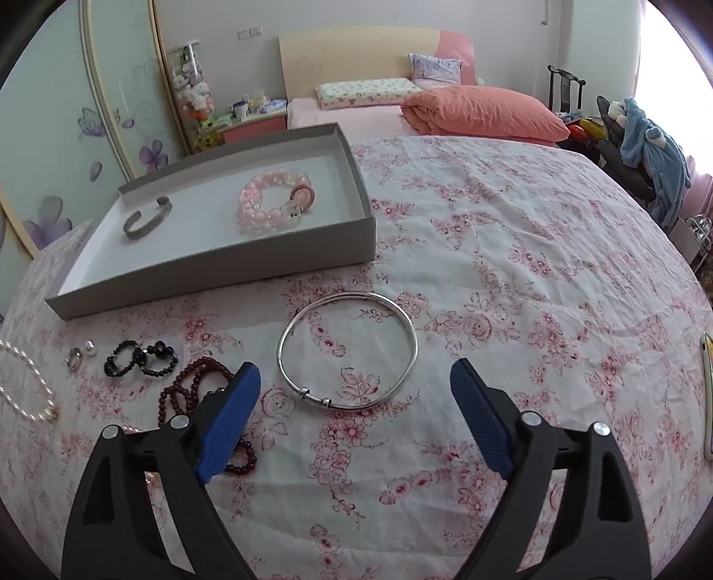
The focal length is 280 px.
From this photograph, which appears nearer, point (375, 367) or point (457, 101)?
point (375, 367)

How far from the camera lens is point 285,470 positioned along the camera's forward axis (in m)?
0.102

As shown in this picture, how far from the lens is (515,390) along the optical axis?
4.62 inches

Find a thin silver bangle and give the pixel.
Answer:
(348, 353)

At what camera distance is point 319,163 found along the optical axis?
274 millimetres

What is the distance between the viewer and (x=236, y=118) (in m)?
1.479

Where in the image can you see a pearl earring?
(90, 347)

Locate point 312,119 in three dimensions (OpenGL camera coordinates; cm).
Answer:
(-23.4, 92.6, -128.0)

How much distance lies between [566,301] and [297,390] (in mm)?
178

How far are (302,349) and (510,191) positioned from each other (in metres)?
0.242

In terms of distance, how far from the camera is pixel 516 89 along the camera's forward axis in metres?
1.756

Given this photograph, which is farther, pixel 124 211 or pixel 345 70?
pixel 345 70

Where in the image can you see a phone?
(711, 397)

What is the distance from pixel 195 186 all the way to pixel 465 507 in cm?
37.9

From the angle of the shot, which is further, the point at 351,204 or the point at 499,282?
the point at 351,204

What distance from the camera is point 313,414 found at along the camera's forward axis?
4.70 inches

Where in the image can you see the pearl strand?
(27, 388)

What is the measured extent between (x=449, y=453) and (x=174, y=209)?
1.075 ft

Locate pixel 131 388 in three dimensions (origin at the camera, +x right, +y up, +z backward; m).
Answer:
(-0.145, -0.064, -0.125)

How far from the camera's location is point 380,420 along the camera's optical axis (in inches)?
4.57

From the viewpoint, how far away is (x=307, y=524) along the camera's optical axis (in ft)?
0.280
